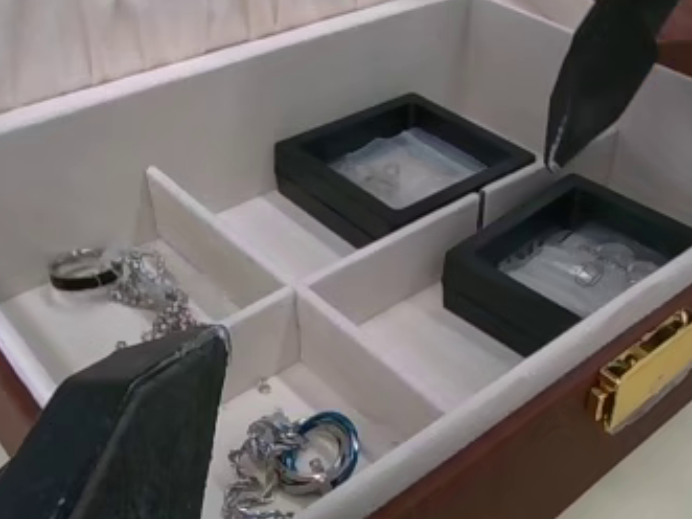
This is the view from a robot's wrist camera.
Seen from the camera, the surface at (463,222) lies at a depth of 0.267m.
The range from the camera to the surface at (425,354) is 0.248m.
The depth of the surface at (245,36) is 0.309m.
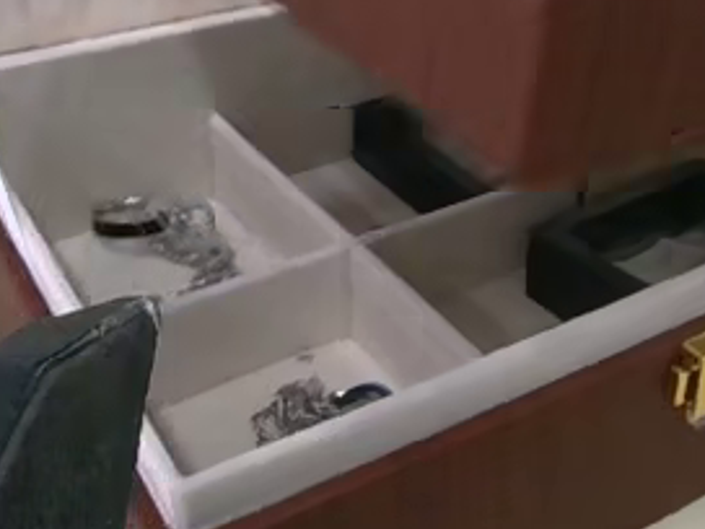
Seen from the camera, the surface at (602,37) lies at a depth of 0.130m.
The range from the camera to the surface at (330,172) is 0.331m.
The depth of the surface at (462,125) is 0.145m.
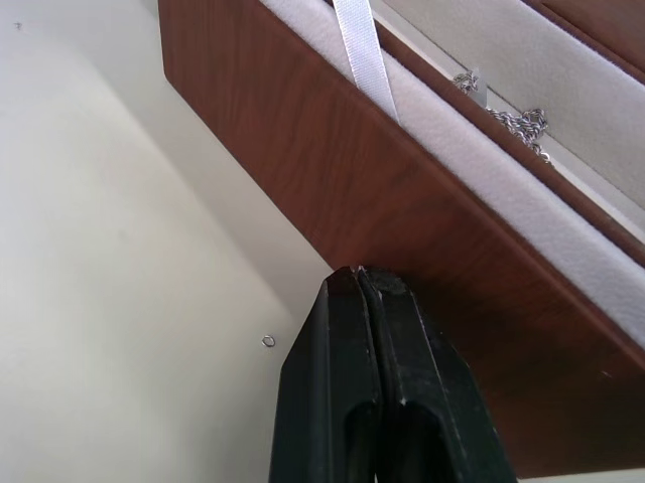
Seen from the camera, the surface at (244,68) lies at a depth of 0.101m.
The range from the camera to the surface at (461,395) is 0.059m.
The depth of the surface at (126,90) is 0.135m.
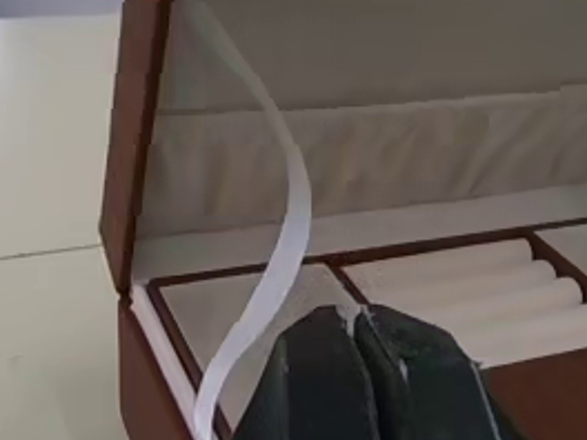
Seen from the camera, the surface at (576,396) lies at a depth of 0.256m.
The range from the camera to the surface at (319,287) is 0.300m.
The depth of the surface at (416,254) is 0.324m.
